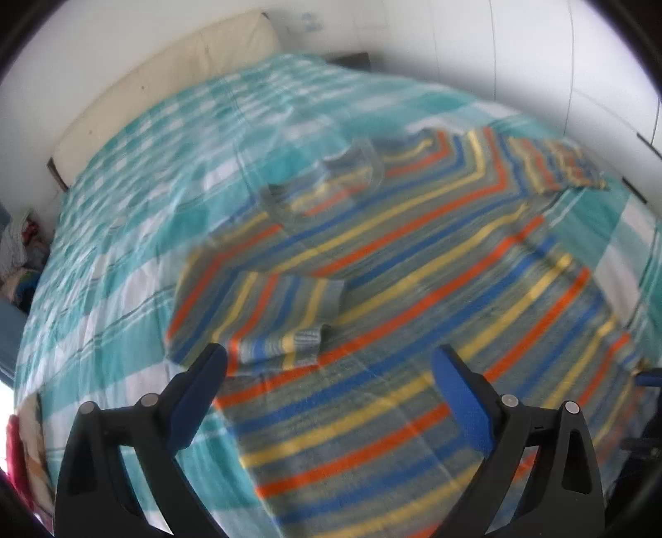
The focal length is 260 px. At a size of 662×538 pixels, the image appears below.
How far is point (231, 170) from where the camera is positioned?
0.40m

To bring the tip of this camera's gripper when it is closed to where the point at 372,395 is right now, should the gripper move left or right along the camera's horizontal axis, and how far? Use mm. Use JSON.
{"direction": "right", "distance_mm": 32}

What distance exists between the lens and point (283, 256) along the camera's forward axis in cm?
26.3

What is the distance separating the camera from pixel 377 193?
0.919 feet

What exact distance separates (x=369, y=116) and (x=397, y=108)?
0.202 feet

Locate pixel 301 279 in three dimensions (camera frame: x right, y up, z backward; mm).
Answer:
(-25, -6, -241)

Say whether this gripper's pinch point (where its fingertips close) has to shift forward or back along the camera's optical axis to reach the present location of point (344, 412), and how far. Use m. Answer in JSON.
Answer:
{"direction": "forward", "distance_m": 0.033}

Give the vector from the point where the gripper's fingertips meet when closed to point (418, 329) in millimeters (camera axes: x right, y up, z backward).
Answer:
(70, -9, -55)

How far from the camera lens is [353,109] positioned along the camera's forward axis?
435 millimetres

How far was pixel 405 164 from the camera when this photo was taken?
0.30 meters

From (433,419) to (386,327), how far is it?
0.08m

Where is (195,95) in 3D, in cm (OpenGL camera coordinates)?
(-66.5, 89.5, -92.3)

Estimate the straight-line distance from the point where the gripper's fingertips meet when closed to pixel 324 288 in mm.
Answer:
101

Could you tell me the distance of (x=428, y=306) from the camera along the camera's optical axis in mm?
193

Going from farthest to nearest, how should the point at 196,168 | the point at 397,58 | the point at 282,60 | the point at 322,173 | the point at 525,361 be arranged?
the point at 397,58, the point at 282,60, the point at 196,168, the point at 322,173, the point at 525,361

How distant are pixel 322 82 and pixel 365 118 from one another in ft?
1.47

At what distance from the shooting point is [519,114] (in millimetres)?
322

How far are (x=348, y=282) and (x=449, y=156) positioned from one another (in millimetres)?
226

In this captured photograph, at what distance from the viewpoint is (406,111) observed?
38.2cm

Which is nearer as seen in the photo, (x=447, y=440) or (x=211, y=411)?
(x=447, y=440)

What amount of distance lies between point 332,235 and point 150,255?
298 millimetres

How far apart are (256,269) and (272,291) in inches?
1.50

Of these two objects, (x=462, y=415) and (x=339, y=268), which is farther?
(x=339, y=268)

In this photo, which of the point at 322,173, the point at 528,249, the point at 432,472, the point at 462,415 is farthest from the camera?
the point at 322,173

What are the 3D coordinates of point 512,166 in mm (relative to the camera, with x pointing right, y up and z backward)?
(248, 144, -256)

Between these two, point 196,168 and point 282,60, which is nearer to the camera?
point 196,168

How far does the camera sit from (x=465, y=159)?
0.925ft
